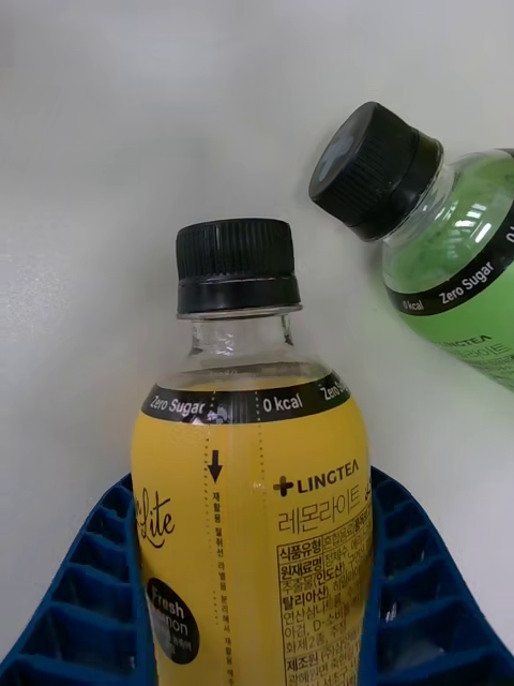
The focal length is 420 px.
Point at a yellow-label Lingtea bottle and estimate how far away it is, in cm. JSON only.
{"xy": [252, 491], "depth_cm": 9.6}
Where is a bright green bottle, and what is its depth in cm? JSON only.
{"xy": [449, 251], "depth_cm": 11.4}
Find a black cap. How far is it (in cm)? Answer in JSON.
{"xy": [375, 169], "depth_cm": 10.9}
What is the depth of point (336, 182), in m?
0.113
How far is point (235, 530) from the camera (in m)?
0.097
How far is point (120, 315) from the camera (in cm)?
13.4
